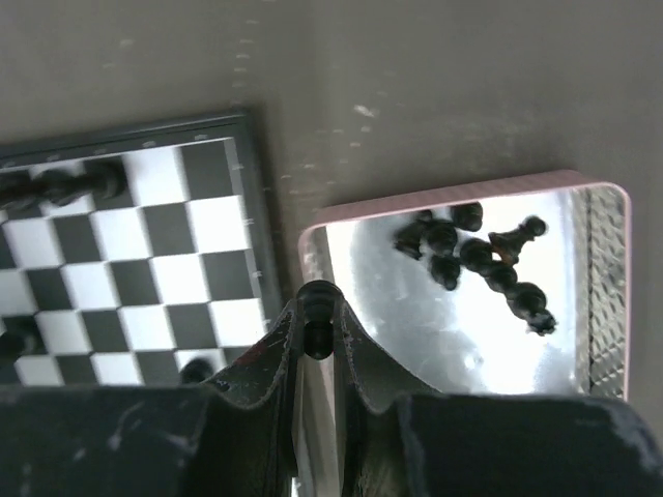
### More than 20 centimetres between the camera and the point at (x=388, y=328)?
Yes

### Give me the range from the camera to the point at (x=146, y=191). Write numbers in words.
Twenty-seven centimetres

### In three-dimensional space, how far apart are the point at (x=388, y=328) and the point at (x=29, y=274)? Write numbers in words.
Twenty-seven centimetres

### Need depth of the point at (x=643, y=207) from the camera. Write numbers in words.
Twenty-five centimetres

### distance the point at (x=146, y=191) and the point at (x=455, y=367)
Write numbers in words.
Twenty-four centimetres

